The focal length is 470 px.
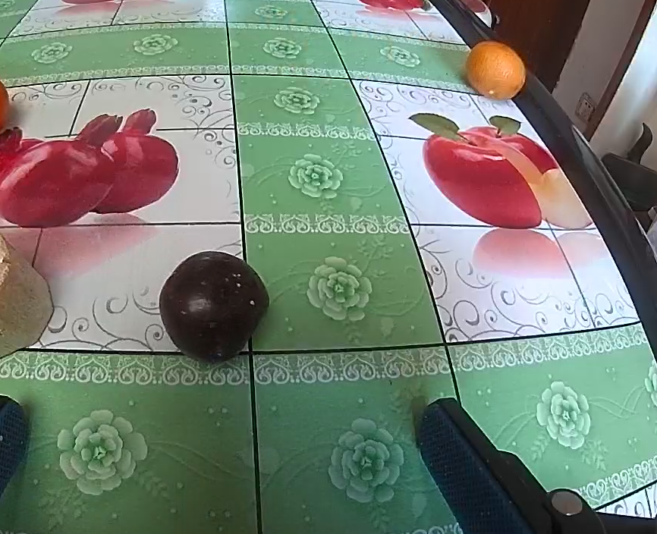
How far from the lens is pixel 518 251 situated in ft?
0.547

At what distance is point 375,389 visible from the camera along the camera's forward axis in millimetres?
123

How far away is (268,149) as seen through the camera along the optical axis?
0.173 metres

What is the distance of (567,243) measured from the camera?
0.576 ft

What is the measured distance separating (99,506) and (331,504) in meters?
0.055

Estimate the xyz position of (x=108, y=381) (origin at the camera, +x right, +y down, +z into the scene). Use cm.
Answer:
(-5.6, 3.0, 10.9)

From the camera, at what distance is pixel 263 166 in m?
0.167

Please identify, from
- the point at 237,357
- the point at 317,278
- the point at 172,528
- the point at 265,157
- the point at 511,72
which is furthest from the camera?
the point at 511,72

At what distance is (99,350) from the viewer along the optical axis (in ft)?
0.371

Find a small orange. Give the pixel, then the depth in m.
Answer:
(495, 70), 0.214 m

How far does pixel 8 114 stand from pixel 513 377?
224mm

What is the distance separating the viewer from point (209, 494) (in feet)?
0.321

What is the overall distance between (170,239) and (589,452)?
0.151 metres

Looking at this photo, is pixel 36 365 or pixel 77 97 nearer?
pixel 36 365

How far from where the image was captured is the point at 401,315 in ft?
0.457

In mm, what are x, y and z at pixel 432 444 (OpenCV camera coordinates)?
(27, 43, 107)

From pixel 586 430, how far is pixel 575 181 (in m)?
0.122

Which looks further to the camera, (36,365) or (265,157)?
(265,157)
